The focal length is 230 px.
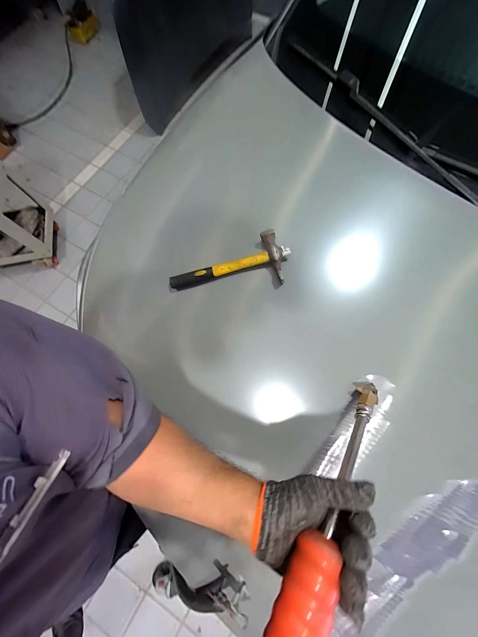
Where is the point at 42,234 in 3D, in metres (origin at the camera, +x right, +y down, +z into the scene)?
(-1.280, -0.547, 1.517)

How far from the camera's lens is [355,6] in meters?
1.031

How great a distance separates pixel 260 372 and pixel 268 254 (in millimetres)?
1415

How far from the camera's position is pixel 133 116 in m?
1.986

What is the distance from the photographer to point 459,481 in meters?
0.376

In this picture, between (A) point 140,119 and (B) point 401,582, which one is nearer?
(B) point 401,582

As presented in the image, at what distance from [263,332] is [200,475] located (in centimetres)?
150.3

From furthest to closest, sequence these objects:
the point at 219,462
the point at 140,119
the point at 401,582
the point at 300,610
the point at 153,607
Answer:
the point at 140,119
the point at 153,607
the point at 401,582
the point at 219,462
the point at 300,610

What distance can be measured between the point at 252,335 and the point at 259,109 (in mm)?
1262

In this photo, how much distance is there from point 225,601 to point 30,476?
420mm

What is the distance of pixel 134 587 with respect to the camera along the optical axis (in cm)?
114.2

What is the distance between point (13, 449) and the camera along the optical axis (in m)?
0.174

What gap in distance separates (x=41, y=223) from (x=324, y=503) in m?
2.028

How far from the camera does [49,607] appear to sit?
0.278 m

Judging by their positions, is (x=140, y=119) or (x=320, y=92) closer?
(x=320, y=92)

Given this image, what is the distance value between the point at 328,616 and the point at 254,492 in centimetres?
10.8

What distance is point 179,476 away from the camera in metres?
0.288

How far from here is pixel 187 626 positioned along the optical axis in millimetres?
1121

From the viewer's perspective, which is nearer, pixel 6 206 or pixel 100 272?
pixel 100 272

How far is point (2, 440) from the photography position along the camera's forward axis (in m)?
0.166

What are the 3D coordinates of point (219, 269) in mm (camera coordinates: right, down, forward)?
(-39, -98, 466)

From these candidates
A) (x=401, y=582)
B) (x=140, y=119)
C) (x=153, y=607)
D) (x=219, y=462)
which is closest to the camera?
(x=219, y=462)

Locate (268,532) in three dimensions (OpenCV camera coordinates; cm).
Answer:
(3.2, 22.9, 25.6)
